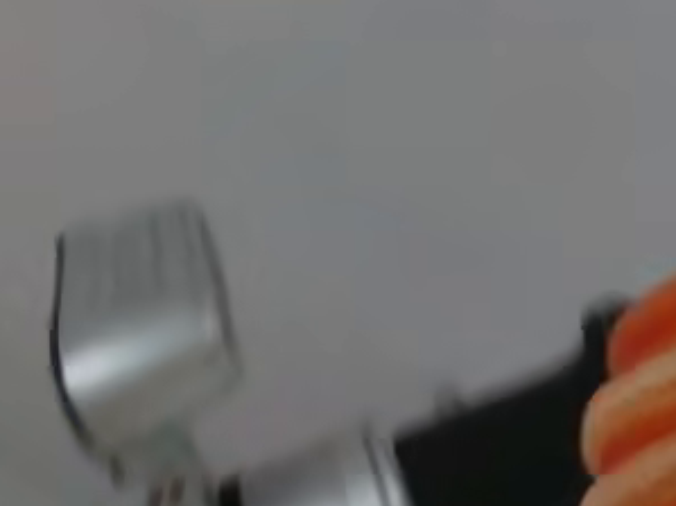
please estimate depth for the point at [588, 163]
It's roughly 67.8 cm from the lens.
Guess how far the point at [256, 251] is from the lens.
Maybe 87.1 cm.
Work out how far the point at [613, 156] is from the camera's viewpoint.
66.4 cm from the camera.
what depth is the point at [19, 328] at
About 103.7 cm.
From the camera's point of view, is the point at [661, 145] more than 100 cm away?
no
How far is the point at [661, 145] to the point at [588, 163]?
About 4.6 cm, straight-line.
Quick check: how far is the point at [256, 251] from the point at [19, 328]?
approx 24.9 cm
